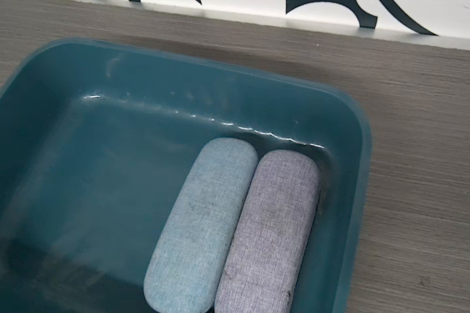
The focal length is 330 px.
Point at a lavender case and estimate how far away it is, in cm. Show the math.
Pixel: (266, 248)
Edges: (232, 237), (303, 256)
Apparent size = √((303 − 232)² + (256 − 237)²) = 73 px
Real size ≈ 5.9 cm
Distance = focal length × real size ÷ apparent size = 330 × 5.9 ÷ 73 = 26.7 cm
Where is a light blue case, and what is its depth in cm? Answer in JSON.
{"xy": [201, 227], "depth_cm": 27.3}
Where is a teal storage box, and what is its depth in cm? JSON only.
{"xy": [67, 192], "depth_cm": 33.9}
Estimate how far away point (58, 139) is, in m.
0.353
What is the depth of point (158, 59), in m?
0.314
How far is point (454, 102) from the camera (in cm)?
35.7
